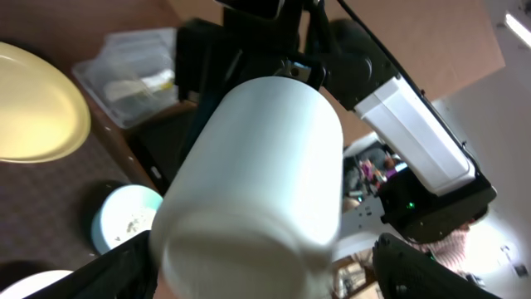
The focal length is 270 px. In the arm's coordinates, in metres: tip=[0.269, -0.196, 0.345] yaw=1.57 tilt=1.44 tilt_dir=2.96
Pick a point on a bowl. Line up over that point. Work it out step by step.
Bowl: pixel (124, 216)
Spot straight below the gripper: (264, 245)
Error right in the image: about 0.072 m, after correcting for the viewing angle (in raw pixels, the point is left of the landing spot)
Error up in the image: about 0.200 m
Image right, in the arm's axes = (cos(yaw), sin(yaw)) = (cos(1.57), sin(1.57)) = (0.001, 1.000)
Image up, in the arm's axes = (-sin(yaw), cos(yaw)) = (-1.000, 0.001)
Move = error right * image right + error up * image up = 0.072 * (0.001, 1.000) + 0.200 * (-1.000, 0.001) = (-0.200, 0.072) m
Target = tip + move = (0.269, -0.196) + (-0.200, 0.072) = (0.069, -0.124) m
Distance to move = sqrt((-0.200)^2 + 0.072^2) = 0.213 m
Lined up before the move (within 0.02 m)? 0.213 >= 0.02, so no
